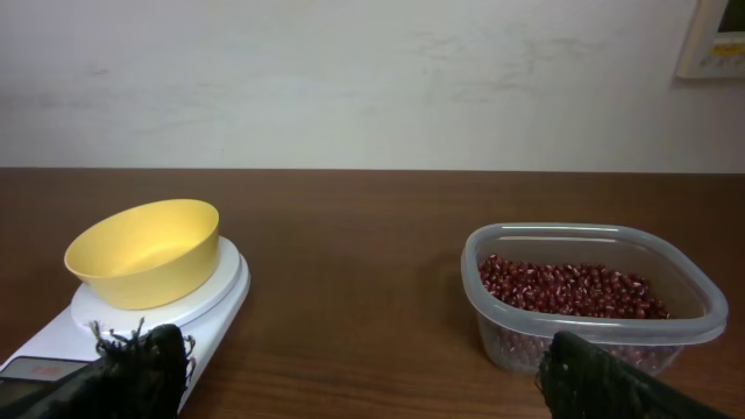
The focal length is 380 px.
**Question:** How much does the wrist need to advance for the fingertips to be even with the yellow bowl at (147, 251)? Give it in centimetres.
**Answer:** 24.5cm

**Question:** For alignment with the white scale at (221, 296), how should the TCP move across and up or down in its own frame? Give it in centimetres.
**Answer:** Left: 12.9cm; down: 13.4cm

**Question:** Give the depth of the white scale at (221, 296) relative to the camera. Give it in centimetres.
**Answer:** 32.8cm

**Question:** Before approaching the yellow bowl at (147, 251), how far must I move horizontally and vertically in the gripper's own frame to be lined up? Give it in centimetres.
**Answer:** Left: 22.0cm; down: 12.1cm

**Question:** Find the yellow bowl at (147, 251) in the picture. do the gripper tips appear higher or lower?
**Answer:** Lower

